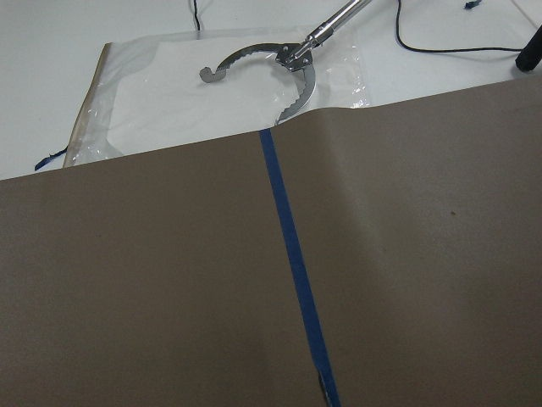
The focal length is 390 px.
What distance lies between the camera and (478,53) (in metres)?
0.528

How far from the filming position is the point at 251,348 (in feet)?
0.835

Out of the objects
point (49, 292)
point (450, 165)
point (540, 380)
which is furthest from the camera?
point (450, 165)

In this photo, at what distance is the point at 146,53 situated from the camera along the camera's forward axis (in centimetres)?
56.8

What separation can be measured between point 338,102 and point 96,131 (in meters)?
0.306

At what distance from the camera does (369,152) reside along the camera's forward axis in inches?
12.83

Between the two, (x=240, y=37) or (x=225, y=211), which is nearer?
(x=225, y=211)

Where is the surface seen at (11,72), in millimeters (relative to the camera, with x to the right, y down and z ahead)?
(-383, -196, 577)

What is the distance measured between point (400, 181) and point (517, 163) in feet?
0.307

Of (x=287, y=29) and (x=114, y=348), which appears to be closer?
(x=114, y=348)

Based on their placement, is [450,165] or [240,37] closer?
[450,165]

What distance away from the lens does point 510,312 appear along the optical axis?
25.3cm

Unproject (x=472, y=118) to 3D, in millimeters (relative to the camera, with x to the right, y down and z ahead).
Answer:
(172, -75, 337)

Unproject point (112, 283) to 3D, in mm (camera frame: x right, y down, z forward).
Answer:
(-116, 56, 286)

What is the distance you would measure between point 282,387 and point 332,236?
108 mm

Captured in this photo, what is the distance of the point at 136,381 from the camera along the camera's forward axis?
0.250 meters

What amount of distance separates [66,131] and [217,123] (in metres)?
0.199

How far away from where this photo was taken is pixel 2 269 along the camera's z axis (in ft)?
0.982

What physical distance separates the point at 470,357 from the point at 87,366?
0.243 meters

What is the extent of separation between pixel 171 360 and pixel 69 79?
18.52 inches

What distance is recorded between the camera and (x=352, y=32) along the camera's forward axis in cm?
56.5

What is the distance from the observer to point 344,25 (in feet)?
1.872

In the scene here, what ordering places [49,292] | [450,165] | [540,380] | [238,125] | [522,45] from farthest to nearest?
[522,45]
[238,125]
[450,165]
[49,292]
[540,380]
